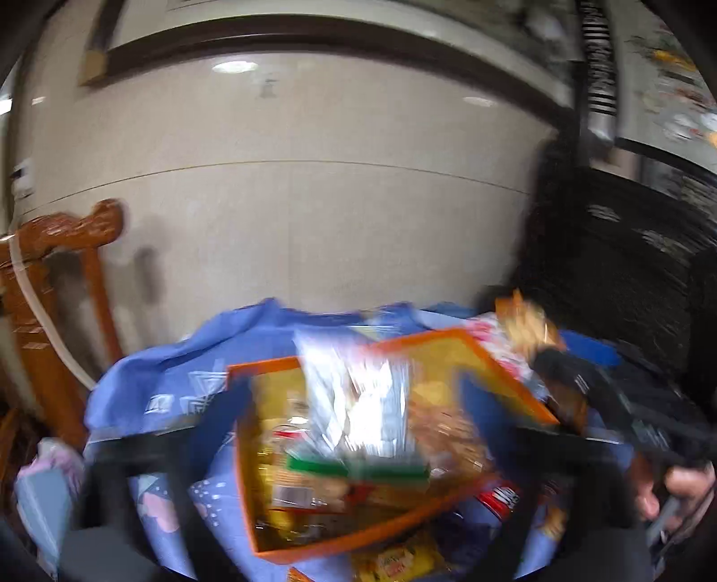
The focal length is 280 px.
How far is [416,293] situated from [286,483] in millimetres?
464

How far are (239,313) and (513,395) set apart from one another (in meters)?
0.479

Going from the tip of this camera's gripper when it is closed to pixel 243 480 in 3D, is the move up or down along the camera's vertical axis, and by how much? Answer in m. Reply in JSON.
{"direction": "down", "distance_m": 0.129}

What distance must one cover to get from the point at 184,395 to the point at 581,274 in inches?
31.89

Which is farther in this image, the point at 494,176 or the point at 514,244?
the point at 514,244

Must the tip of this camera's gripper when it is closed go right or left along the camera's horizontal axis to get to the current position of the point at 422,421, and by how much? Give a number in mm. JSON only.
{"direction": "right", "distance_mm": 88}

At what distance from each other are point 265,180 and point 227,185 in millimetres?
65

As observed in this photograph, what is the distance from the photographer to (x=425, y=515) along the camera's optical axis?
0.529 feet

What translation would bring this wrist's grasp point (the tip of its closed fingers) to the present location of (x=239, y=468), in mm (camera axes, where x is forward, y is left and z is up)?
(65, 102, -120)

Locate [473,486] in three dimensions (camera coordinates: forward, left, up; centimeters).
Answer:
(18.0, -10.2, -16.6)

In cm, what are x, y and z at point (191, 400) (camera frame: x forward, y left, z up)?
(36.2, 26.1, -16.7)

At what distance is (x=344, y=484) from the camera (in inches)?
8.59

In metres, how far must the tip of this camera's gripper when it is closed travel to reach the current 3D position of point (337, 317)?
0.432

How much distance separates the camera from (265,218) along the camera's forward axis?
0.440 meters

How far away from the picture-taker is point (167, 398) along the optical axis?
13.84 inches

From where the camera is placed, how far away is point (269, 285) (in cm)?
50.1

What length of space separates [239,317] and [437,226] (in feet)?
1.402

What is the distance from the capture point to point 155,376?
37.5 cm

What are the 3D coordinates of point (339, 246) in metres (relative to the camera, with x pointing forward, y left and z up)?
(0.496, 0.029, 0.089)

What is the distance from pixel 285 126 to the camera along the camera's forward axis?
373mm

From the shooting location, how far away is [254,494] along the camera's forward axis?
0.209 m

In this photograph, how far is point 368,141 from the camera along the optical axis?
416 mm

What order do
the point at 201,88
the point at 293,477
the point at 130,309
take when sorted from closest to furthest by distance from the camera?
1. the point at 293,477
2. the point at 201,88
3. the point at 130,309

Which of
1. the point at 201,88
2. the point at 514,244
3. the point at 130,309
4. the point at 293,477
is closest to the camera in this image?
the point at 293,477

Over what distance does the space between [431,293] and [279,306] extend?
0.325 metres

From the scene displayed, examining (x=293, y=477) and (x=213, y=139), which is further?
(x=213, y=139)

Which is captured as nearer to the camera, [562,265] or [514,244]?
[562,265]
